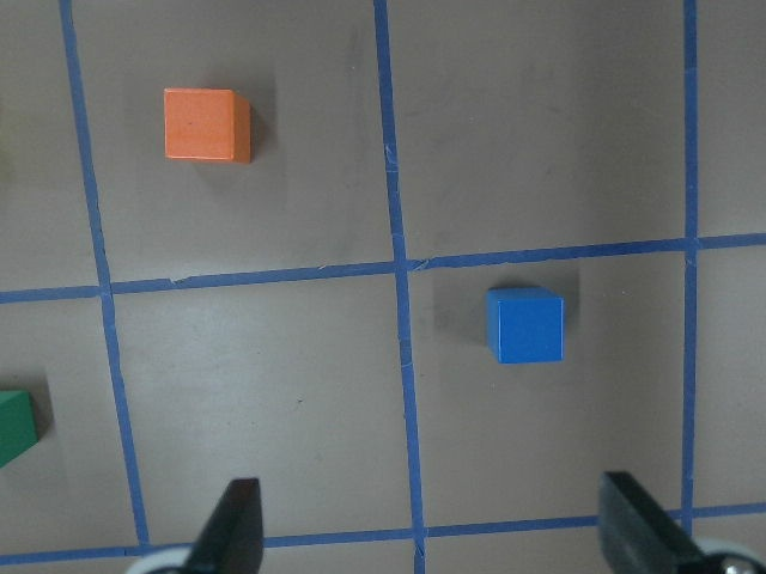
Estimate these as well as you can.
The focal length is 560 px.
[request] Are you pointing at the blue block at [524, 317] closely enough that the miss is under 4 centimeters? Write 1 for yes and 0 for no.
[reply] 0
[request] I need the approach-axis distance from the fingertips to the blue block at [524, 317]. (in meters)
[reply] I'd say 0.255 meters.
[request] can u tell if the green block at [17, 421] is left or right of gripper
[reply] Left, judging by the image.
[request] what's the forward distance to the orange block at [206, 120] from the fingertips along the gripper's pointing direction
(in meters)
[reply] About 0.251 meters.
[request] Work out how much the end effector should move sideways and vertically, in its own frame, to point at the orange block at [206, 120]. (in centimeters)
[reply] Move the gripper 13.9 centimeters left and 14.9 centimeters up.
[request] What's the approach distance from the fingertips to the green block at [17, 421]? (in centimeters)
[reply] Estimated 29.3 centimeters.
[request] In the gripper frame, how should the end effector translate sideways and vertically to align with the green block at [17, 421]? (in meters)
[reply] To center the green block at [17, 421] on the tool axis, the gripper moves 0.320 meters left and 0.088 meters down.
